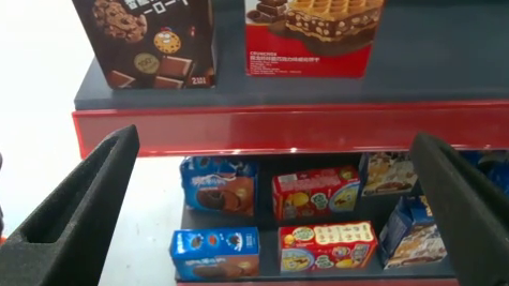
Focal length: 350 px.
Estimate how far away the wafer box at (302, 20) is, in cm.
24.5
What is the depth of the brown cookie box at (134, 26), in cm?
24.1
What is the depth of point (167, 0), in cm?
22.5
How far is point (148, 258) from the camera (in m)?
1.07
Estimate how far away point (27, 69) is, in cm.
151.8
